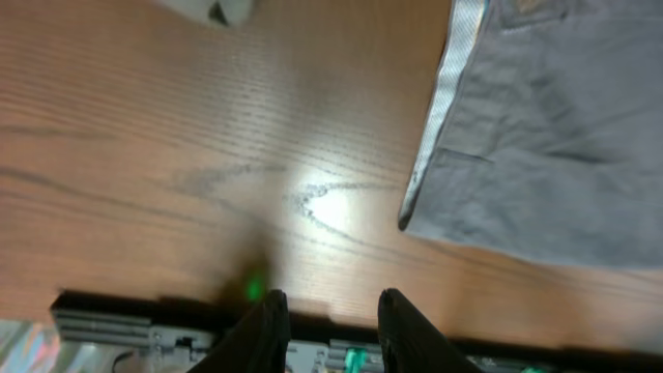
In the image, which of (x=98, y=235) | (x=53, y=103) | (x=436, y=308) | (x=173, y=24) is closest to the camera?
(x=173, y=24)

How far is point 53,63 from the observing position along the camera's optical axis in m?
0.243

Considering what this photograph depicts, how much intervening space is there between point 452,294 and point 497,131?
194 millimetres

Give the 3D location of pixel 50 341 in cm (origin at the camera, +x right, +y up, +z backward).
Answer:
(-35.0, -19.0, -41.1)

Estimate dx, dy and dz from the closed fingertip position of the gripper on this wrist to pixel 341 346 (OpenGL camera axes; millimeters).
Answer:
(10, -154, -299)

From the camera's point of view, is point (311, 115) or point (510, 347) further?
point (510, 347)

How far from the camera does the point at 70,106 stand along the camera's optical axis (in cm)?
25.9

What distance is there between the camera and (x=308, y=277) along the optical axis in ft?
1.175

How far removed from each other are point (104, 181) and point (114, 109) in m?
0.073

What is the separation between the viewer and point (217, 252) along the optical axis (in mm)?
340

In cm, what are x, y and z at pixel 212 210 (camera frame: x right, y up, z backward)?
(-11.3, -2.2, -31.2)

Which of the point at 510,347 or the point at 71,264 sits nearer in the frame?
the point at 71,264

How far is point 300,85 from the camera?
0.253 metres

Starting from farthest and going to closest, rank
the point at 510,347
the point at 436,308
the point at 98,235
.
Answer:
1. the point at 510,347
2. the point at 436,308
3. the point at 98,235

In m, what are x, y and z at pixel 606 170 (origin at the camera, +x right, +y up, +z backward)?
(0.239, 0.015, -0.292)

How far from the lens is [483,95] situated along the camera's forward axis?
0.846 ft

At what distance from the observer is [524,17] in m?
0.229

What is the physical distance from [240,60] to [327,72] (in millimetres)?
64

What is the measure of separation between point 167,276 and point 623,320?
20.95 inches

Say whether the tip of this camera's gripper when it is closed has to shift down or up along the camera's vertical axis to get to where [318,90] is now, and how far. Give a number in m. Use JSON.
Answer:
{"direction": "up", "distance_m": 0.107}

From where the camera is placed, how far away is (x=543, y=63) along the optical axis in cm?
24.6

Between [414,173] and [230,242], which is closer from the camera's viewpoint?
[414,173]

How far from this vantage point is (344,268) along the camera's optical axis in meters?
0.352

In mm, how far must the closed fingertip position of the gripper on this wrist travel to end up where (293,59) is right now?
196

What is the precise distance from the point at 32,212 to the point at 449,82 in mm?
388

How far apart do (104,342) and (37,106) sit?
0.891 ft

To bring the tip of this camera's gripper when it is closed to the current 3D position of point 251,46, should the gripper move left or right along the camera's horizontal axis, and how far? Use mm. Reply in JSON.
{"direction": "left", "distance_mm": 58}
